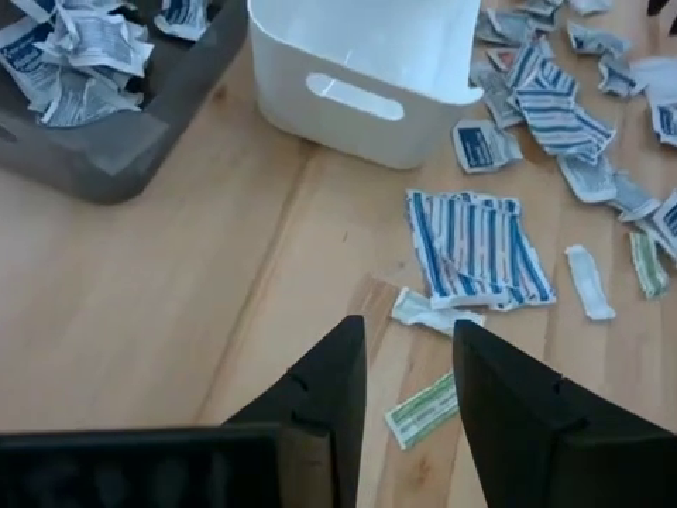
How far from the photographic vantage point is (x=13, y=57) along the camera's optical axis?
10.91 inches

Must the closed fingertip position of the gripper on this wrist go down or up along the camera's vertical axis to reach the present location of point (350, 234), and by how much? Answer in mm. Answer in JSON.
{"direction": "up", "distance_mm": 32}

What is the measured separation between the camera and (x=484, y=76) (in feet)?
1.219

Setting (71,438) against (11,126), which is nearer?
(71,438)

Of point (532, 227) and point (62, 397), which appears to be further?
point (532, 227)

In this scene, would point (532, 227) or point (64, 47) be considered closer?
point (64, 47)

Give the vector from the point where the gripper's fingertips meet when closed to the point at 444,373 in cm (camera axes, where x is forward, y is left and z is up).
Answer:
(16.1, -4.5, -5.1)

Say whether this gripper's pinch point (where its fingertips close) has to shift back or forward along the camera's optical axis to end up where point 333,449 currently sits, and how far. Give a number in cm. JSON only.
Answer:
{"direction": "back", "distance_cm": 4.5}

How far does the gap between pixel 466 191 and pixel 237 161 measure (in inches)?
6.21

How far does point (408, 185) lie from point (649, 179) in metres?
0.224

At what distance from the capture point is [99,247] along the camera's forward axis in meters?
0.258

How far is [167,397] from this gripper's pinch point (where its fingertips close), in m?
0.174

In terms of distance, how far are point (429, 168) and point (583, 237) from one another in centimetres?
12.8

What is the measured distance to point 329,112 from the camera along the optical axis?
10.89 inches

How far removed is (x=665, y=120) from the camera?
0.393 meters

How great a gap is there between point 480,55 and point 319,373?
14.95 inches

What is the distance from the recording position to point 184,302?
25.6 cm

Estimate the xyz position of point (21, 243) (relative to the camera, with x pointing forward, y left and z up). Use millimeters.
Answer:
(251, 166, 5)

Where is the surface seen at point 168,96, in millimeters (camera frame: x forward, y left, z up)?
(283, 102, 95)

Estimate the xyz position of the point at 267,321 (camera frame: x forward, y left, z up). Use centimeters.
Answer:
(26.1, 4.0, -3.8)

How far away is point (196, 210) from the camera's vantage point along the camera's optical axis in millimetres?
277

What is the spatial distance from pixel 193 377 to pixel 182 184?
0.376ft

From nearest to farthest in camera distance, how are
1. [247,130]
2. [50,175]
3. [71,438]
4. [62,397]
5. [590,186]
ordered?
1. [71,438]
2. [62,397]
3. [50,175]
4. [247,130]
5. [590,186]

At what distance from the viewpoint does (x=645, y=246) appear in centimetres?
33.4

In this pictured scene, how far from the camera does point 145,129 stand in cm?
27.0

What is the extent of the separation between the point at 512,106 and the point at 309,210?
19.5 cm

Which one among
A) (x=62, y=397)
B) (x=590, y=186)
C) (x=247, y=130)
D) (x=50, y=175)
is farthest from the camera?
(x=590, y=186)
